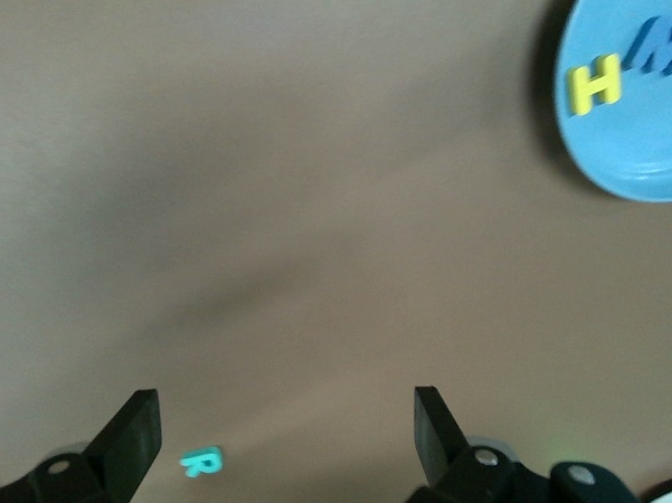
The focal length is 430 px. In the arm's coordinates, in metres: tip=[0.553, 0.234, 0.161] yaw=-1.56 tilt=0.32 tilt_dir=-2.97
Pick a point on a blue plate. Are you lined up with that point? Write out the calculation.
Blue plate: at (618, 142)
Going straight down, the gripper lands at: (286, 225)
Gap right in the image ≈ 0.233 m
Gap up in the image ≈ 0.056 m
Image right, in the arm's axes = (cos(yaw), sin(yaw)) = (cos(-1.56), sin(-1.56)) = (0.011, -1.000)
Image up, in the arm's axes = (-sin(yaw), cos(yaw)) = (1.000, 0.011)
Move = gap right * image right + gap up * image up = 0.233 * (0.011, -1.000) + 0.056 * (1.000, 0.011) = (0.059, -0.232) m
New position = tip + move = (0.553, 0.234) + (0.059, -0.232) = (0.612, 0.002) m
Length of the move = sqrt(0.059^2 + (-0.232)^2) = 0.239 m
Lined up (within 0.02 m)? 0.239 >= 0.02, so no
